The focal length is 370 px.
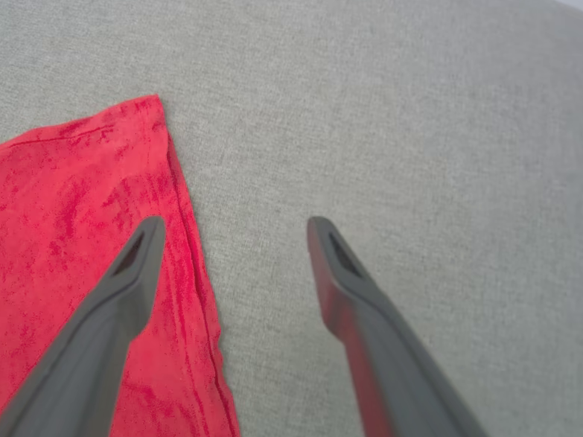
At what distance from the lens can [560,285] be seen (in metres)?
0.248

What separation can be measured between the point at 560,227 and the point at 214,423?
247 mm

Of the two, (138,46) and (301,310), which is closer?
(301,310)

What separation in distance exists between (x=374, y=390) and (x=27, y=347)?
0.663 feet

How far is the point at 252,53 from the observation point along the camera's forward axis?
271 mm

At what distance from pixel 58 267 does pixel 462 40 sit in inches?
13.38

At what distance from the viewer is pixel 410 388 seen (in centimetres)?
6.6

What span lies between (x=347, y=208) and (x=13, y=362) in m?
0.215

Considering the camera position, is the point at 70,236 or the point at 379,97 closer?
the point at 70,236

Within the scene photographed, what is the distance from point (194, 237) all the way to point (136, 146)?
0.076 meters

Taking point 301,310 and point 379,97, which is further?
point 379,97

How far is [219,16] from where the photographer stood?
28.2cm

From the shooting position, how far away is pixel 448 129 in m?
0.271

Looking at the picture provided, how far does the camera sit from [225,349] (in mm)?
207

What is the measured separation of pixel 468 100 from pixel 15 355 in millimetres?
340

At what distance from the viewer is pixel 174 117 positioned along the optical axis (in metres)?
0.243

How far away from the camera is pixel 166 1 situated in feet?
0.928

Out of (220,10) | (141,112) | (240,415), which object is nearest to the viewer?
(240,415)

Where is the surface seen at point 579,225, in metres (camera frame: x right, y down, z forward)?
(0.186, 0.004, 0.264)

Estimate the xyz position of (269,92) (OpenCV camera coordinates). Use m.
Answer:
(-0.016, -0.091, 0.260)

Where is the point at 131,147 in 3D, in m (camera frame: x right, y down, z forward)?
(-0.107, -0.048, 0.228)

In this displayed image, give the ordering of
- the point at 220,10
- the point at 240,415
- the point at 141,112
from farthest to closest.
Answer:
the point at 220,10 > the point at 141,112 > the point at 240,415

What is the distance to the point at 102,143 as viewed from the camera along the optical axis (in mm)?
228
